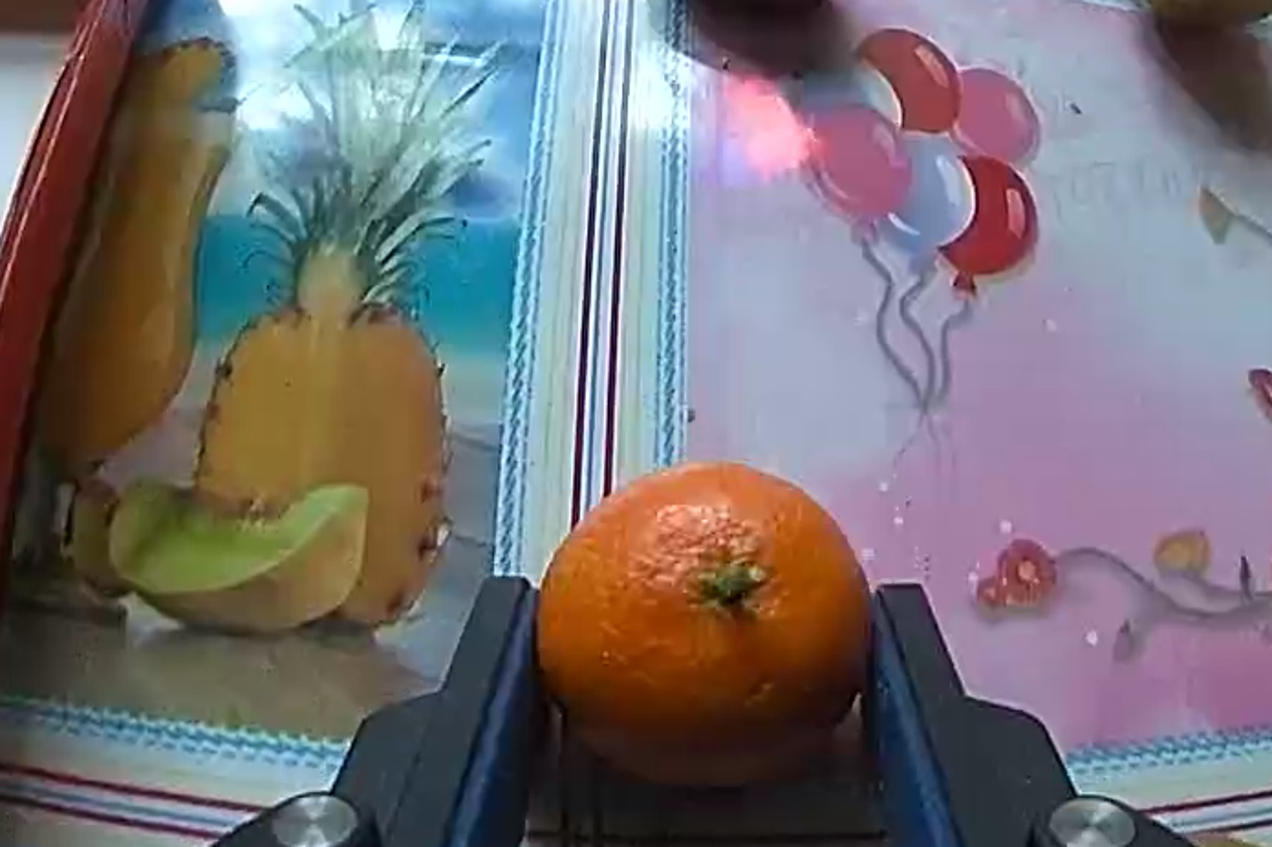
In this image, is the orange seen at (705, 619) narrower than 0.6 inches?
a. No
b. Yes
a

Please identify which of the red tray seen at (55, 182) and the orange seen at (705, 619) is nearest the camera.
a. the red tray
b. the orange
b

